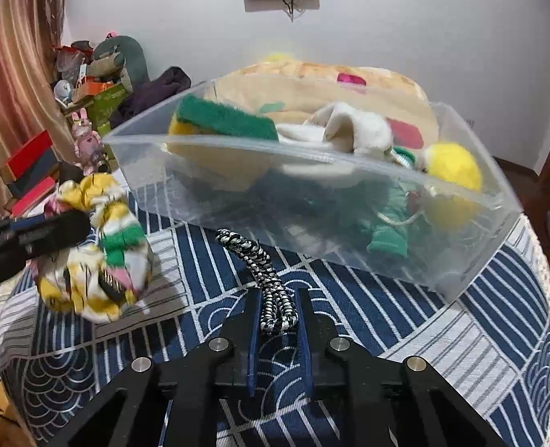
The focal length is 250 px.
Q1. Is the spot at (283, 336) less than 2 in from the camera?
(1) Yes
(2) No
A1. 2

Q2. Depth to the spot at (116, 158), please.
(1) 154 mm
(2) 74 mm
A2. 1

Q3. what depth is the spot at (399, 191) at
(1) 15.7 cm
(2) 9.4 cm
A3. 2

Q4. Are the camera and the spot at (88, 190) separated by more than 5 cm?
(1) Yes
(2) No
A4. 1

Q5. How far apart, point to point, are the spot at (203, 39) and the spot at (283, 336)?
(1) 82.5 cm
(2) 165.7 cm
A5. 2

